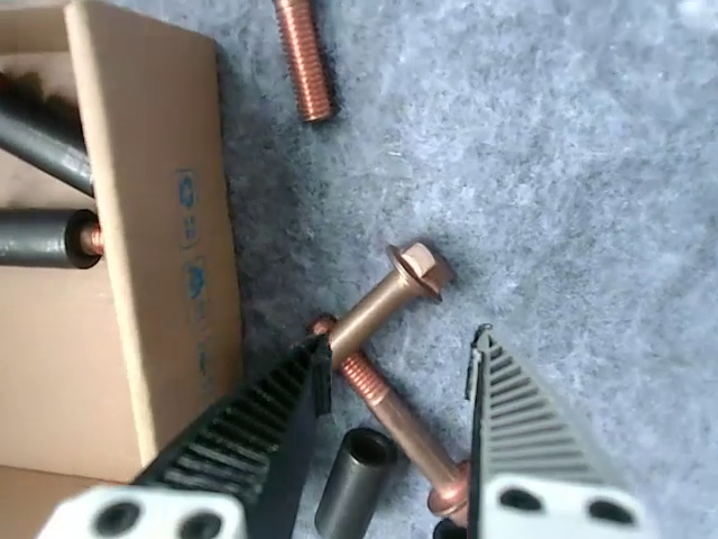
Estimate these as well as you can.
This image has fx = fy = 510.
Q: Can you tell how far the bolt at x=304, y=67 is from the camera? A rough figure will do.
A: 13 centimeters
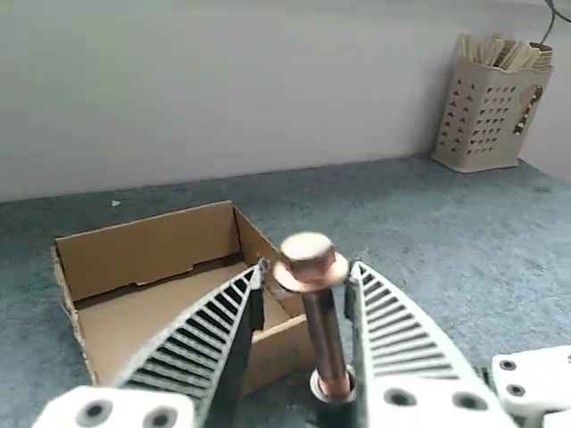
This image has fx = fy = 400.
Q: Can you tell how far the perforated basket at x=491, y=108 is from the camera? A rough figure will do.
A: 59 centimeters
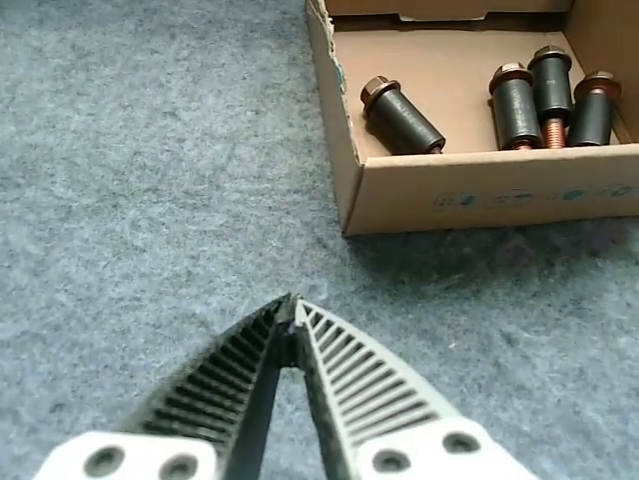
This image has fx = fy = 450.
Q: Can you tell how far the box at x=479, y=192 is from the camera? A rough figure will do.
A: 17 centimeters
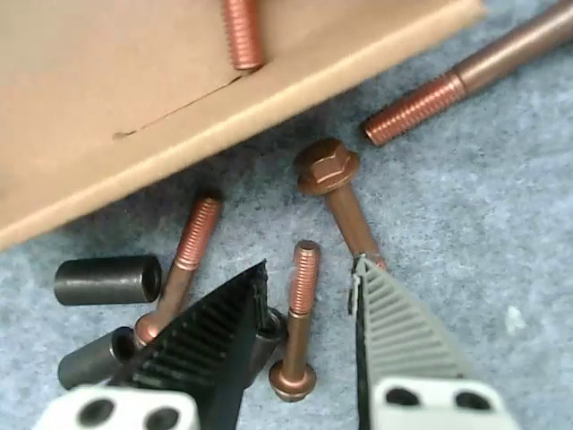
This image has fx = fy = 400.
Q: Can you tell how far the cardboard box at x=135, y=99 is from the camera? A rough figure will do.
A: 13 centimeters
